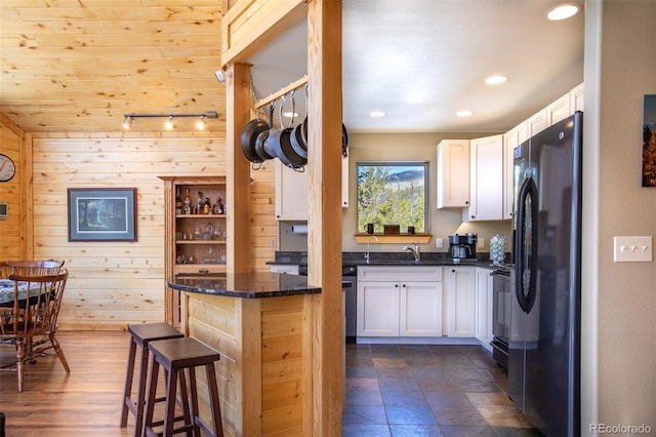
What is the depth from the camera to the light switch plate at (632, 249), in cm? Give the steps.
Edge pixels: (613, 249), (652, 249)
Real size across the view ≈ 18.3 cm
Apparent size = 652 − 613 = 39 px
Focal length ≈ 390 px
Depth = focal length × real size / apparent size = 390 × 18.3 / 39 = 183.0 cm
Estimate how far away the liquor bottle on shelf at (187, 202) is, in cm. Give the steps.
Edge pixels: (187, 187), (187, 214)
Real size across the view ≈ 32.4 cm
Apparent size = 214 − 187 = 27 px
Depth = focal length × real size / apparent size = 390 × 32.4 / 27 = 468.0 cm
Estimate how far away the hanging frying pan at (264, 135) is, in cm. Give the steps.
Edge pixels: (269, 104), (268, 160)
Real size across the view ≈ 34.6 cm
Apparent size = √((269 − 268)² + (160 − 104)²) = 56 px
Depth = focal length × real size / apparent size = 390 × 34.6 / 56 = 241.0 cm
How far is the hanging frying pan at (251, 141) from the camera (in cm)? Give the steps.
Edge pixels: (257, 118), (250, 162)
Real size across the view ≈ 28.3 cm
Apparent size = √((257 − 250)² + (162 − 118)²) = 45 px
Depth = focal length × real size / apparent size = 390 × 28.3 / 45 = 245.3 cm
